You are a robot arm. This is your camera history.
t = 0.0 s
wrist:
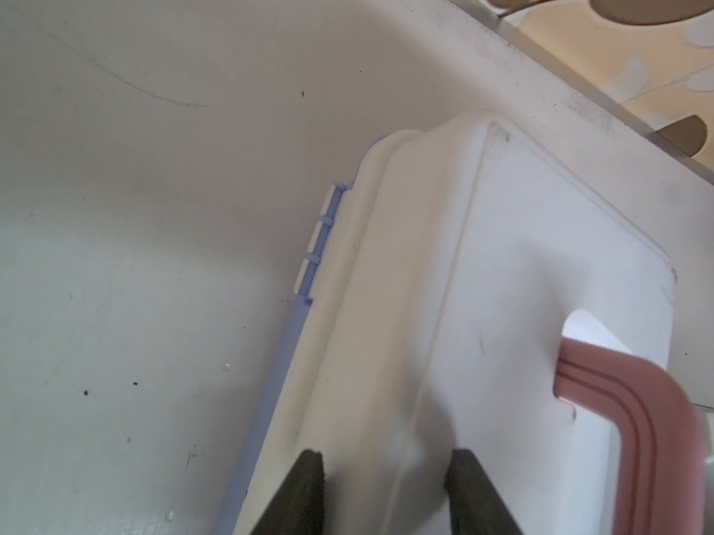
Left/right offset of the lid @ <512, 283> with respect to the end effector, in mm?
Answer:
About 36 mm to the right, I think.
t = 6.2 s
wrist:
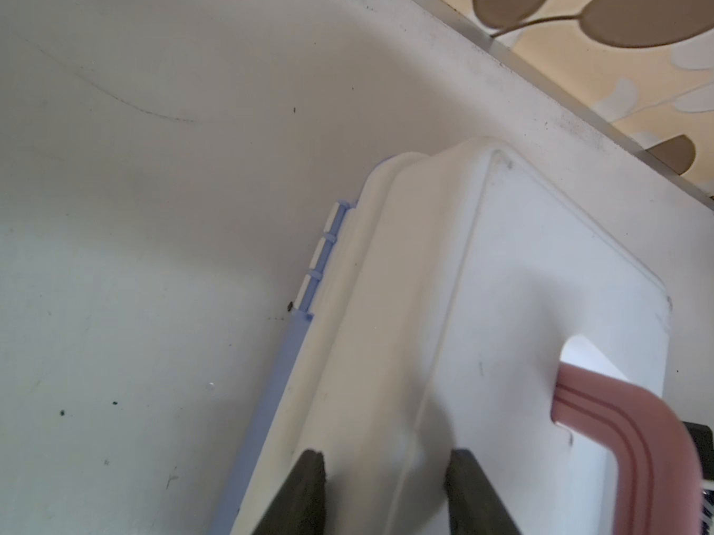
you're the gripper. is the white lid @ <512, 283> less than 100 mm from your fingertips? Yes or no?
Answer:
Yes
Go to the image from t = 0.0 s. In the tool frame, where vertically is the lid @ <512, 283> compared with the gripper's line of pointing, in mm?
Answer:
Jog 40 mm up.
